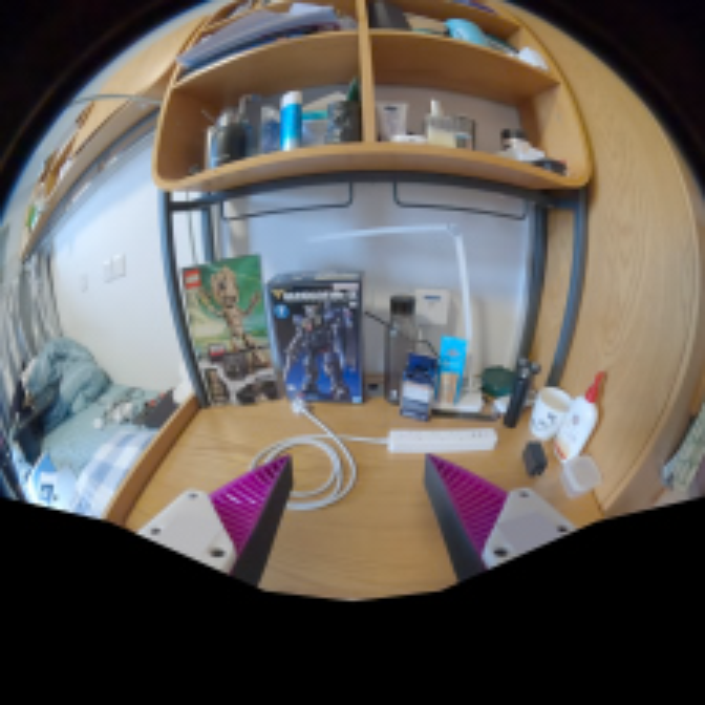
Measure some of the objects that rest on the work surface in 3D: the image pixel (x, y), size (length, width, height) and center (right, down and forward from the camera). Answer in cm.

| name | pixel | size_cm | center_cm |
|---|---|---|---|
| black power adapter | [533, 457] | [6.3, 3.8, 4.1] | [35.3, 21.0, 41.8] |
| white power strip | [467, 439] | [22.6, 3.7, 2.7] | [18.4, 18.1, 50.5] |

